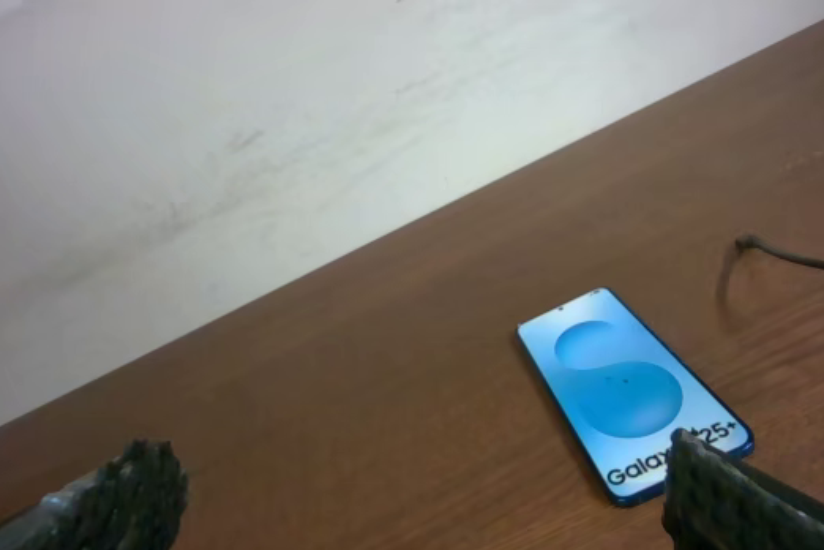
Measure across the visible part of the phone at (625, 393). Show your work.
True size ≈ 7.4 cm
Endpoints: (572, 424), (682, 362)
Apparent size = √((682 − 572)² + (424 − 362)²) = 126 px
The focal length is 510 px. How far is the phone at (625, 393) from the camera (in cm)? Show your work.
Distance = focal length × true size / apparent size = 510 × 7.4 / 126 = 30.0 cm
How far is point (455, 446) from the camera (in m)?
0.325
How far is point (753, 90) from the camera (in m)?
0.561
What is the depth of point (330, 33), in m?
0.529
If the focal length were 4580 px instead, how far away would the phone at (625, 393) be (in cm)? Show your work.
Distance = focal length × true size / apparent size = 4580 × 7.4 / 126 = 269.0 cm
